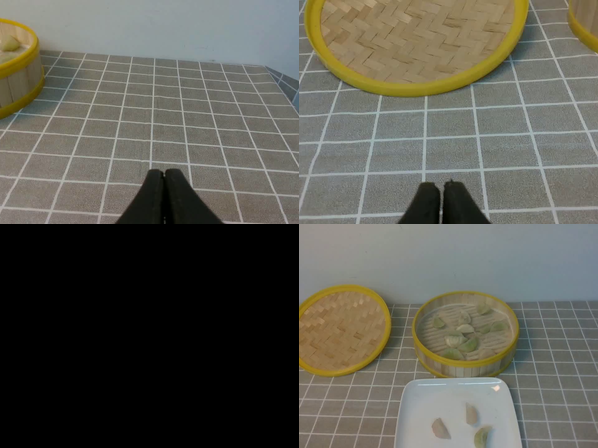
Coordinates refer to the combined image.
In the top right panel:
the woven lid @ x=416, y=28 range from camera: 45.1 cm
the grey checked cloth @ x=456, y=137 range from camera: 33.2 cm
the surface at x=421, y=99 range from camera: 37.5 cm
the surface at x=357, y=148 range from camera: 32.5 cm
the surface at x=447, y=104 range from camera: 36.8 cm
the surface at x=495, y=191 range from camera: 28.5 cm
